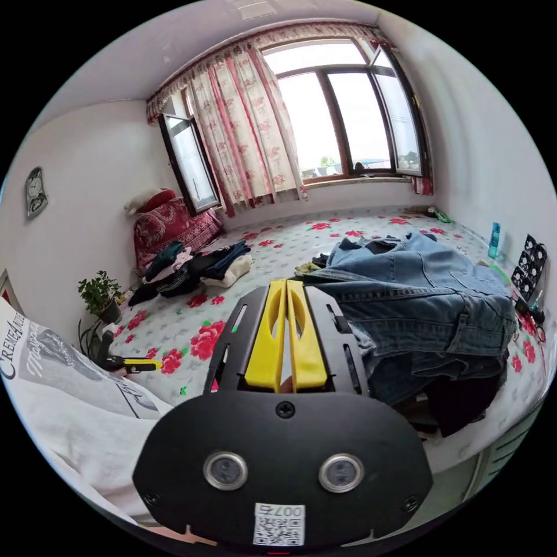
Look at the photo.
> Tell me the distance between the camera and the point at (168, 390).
0.4 m
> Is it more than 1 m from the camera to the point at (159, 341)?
no
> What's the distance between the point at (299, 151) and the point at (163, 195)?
1.5 m
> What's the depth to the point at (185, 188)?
1.4 m
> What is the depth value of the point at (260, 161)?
1.4 m
